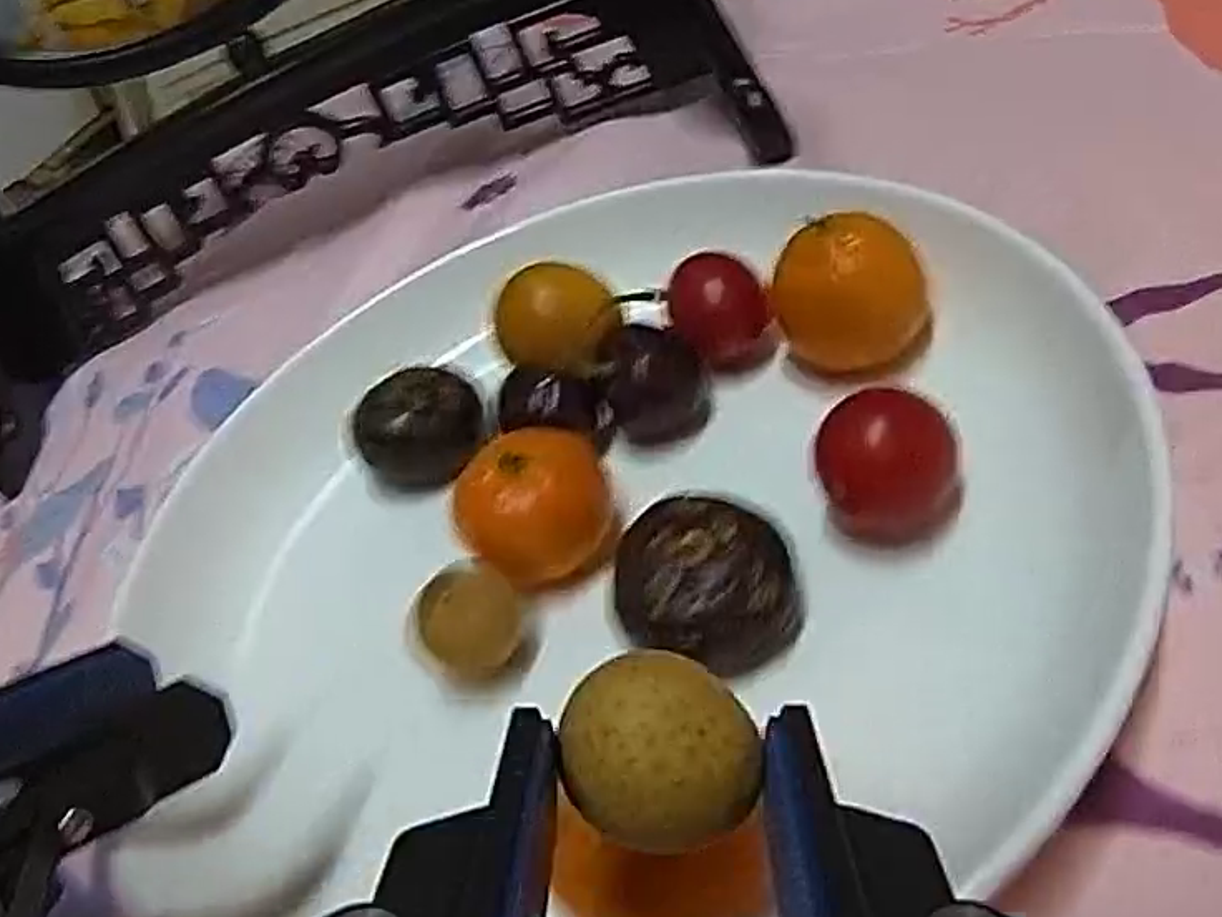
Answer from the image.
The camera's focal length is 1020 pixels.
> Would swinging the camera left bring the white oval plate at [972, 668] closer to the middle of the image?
No
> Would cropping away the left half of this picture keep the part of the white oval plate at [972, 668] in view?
Yes
